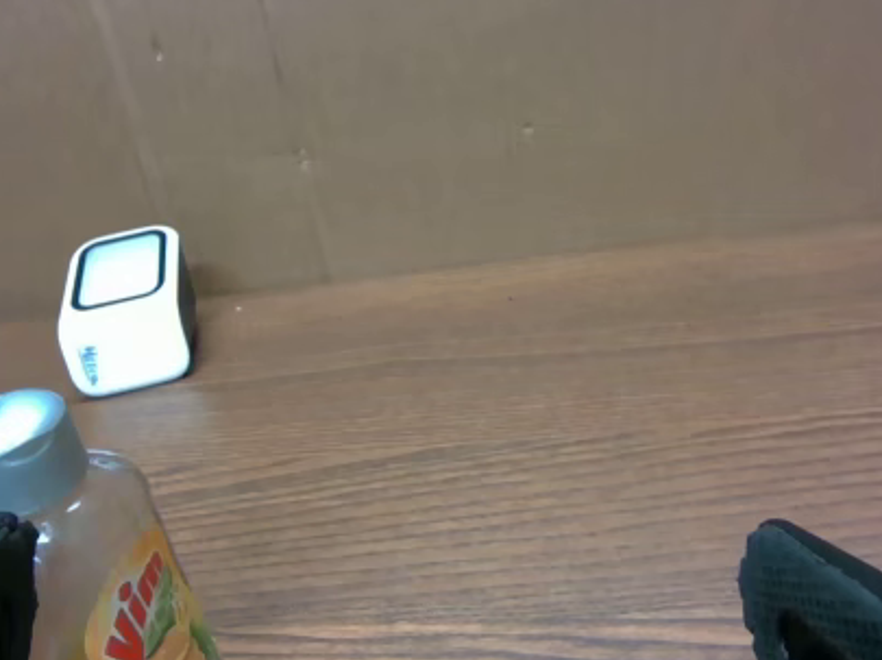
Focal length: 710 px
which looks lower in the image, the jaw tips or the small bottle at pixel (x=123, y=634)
In the image, the small bottle at pixel (x=123, y=634) appears lower than the jaw tips.
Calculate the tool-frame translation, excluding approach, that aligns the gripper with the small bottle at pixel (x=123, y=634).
Shift 8.5 centimeters left and 11.0 centimeters down.
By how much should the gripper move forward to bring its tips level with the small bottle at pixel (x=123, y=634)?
Around 7.7 centimeters forward.
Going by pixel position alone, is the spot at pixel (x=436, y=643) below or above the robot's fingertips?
In the frame, the spot at pixel (x=436, y=643) is below the robot's fingertips.
